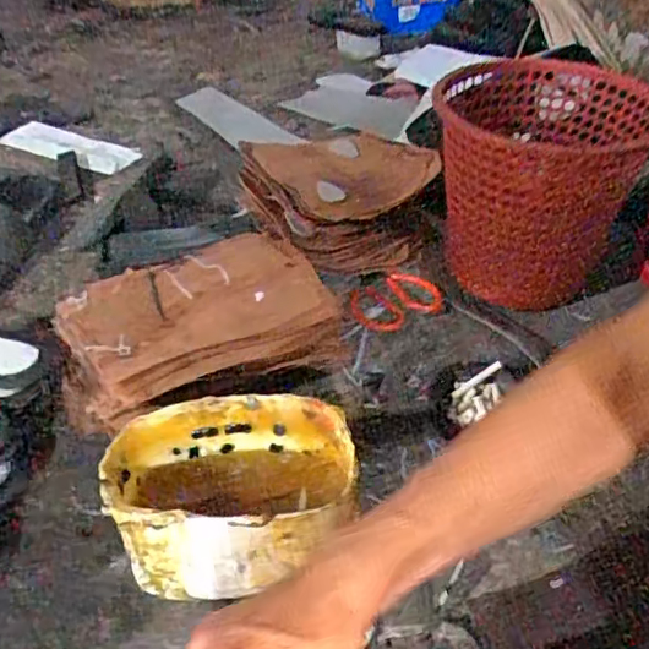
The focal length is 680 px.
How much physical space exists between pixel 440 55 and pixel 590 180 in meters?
0.646

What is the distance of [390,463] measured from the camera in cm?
68.4

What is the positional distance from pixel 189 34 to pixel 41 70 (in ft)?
1.680

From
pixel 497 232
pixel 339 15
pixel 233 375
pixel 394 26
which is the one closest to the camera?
pixel 233 375

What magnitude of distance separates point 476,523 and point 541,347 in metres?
0.523

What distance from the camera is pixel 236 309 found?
0.747m

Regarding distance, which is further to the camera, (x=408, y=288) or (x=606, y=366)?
(x=408, y=288)

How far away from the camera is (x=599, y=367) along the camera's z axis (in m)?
0.385

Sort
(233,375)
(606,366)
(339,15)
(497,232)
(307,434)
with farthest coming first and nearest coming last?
(339,15), (497,232), (233,375), (307,434), (606,366)

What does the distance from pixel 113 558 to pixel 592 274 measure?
0.643 metres

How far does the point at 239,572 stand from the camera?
0.543m

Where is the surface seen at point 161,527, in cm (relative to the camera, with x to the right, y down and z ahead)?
(-11.9, 14.7, 49.9)

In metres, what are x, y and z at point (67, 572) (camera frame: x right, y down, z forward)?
(-0.222, 0.214, 0.595)

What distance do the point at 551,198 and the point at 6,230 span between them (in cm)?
74.0

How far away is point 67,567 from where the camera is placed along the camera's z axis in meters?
0.598

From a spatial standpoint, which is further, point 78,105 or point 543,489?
point 78,105

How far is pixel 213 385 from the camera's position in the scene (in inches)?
27.82

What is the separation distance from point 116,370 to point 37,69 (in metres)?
1.201

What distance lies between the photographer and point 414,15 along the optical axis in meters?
1.630

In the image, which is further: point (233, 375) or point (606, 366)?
point (233, 375)

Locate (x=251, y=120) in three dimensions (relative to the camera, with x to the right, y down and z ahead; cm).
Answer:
(-16.0, -44.8, 148.1)

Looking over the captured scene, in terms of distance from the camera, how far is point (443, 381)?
75.6 centimetres

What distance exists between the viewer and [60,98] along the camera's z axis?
5.463ft
